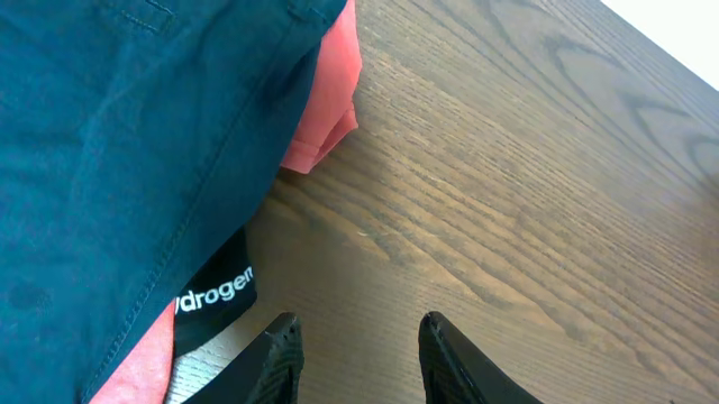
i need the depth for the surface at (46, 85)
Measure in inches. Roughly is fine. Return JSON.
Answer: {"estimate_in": 6}
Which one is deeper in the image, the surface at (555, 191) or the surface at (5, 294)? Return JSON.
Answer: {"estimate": "surface at (555, 191)"}
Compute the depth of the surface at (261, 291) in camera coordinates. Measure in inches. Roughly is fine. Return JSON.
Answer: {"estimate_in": 8}
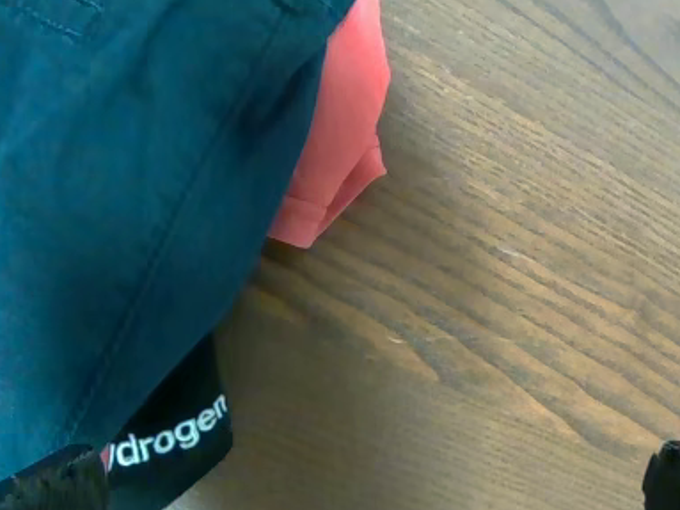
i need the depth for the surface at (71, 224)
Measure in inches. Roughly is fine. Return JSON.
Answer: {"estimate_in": 7}
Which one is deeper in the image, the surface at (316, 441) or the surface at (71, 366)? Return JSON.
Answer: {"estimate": "surface at (316, 441)"}
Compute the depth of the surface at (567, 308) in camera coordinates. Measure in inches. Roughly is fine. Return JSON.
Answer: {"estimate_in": 10}
